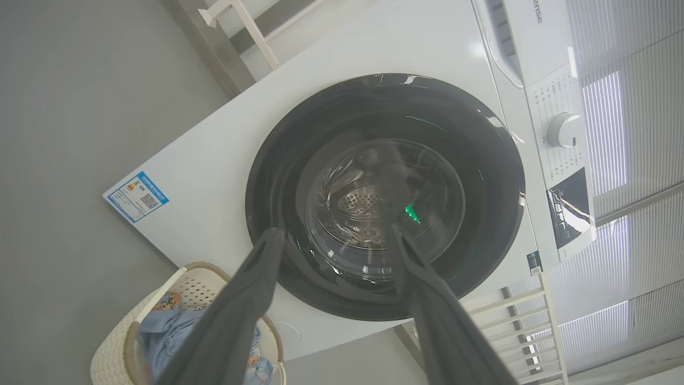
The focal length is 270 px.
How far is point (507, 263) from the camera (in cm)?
51.0
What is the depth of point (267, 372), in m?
0.49
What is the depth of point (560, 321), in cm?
140.8
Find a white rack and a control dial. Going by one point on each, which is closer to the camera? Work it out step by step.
White rack: pixel (529, 332), depth ~ 146.9 cm
Control dial: pixel (564, 130), depth ~ 38.0 cm
Compare the depths: 38.0 < 146.9
Answer: control dial
